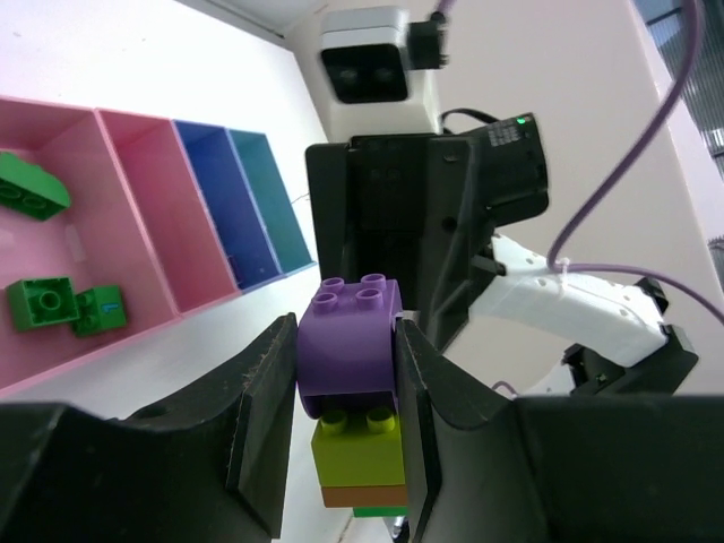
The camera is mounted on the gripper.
d(the wide pink bin at 79,136, the point at 257,267) = 19.9 centimeters.
the purple brick at 346,339 depth estimate = 14.2 centimeters.
the wide pink bin at 79,136 observed depth = 32.3 centimeters.
nearer of the point at 261,337 and the point at 257,267 = The point at 261,337.
further back: the point at 428,324 or the point at 531,319 = The point at 531,319.
